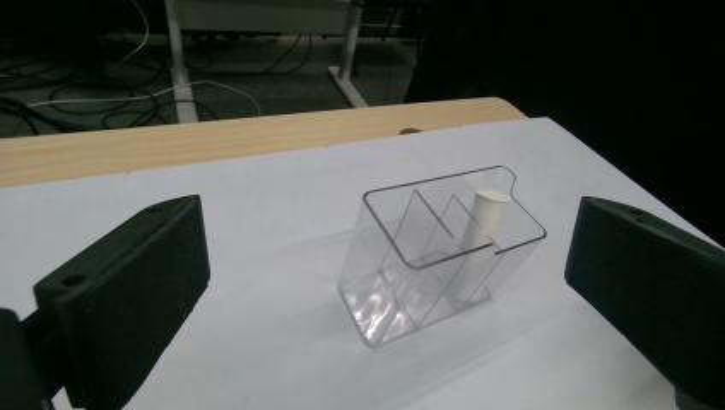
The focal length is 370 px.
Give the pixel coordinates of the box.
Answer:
(436, 257)

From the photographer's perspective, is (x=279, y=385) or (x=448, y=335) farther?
(x=448, y=335)

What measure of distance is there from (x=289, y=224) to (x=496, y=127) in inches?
14.12

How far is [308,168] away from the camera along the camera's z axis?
396 mm

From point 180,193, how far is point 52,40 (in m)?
1.407

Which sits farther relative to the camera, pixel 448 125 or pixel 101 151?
pixel 448 125

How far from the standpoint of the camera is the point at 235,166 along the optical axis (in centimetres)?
37.5

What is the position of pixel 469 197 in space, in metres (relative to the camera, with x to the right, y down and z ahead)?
(0.082, -0.006, 0.288)

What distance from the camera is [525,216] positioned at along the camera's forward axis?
0.277 m

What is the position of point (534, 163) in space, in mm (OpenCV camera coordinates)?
(229, -57, 495)

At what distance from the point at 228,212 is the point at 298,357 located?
0.147 metres

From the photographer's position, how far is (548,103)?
108.0cm

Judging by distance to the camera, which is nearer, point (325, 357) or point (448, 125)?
point (325, 357)

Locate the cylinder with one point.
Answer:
(484, 238)

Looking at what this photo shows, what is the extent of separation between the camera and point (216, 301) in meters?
0.271

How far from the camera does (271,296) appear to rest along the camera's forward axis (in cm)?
28.3

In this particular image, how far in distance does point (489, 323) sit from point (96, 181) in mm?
362

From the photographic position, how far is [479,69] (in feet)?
4.287

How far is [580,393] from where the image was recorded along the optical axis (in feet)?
0.910
